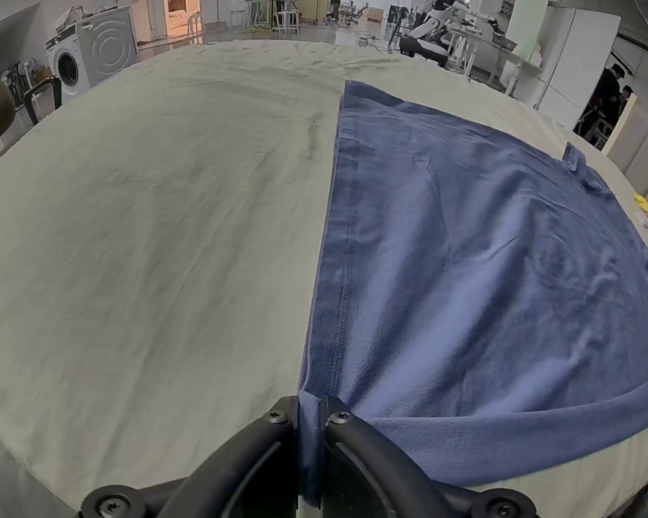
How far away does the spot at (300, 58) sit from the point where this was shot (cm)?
53.0 cm
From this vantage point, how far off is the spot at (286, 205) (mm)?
200 mm
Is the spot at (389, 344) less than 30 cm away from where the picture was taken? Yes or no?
yes
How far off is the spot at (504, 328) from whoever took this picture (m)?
0.152 m
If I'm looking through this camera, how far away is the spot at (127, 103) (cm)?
34.0 cm
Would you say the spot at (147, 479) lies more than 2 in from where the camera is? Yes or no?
yes
